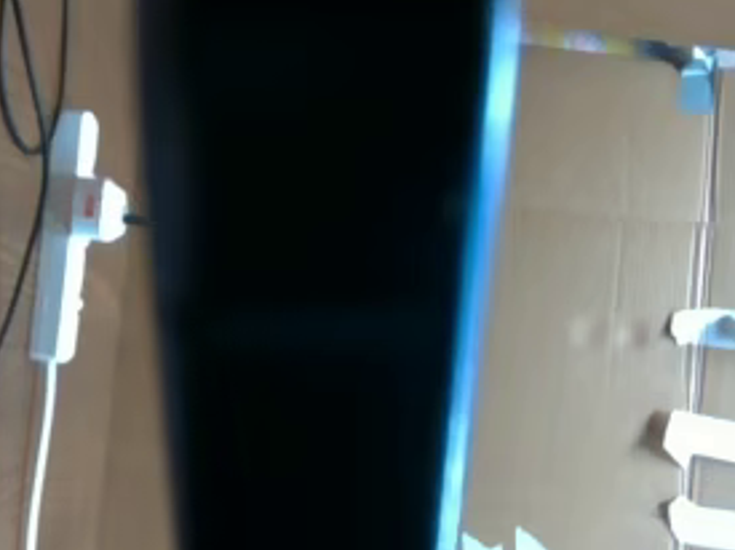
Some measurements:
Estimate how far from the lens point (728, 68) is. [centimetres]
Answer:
119.4 centimetres
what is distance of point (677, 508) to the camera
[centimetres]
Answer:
116.6 centimetres
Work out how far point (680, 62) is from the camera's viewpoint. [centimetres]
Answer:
118.6 centimetres
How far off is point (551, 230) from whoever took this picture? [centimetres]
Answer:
116.3 centimetres
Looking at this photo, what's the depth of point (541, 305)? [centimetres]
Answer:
115.8 centimetres
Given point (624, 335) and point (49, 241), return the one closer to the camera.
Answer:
Point (49, 241)
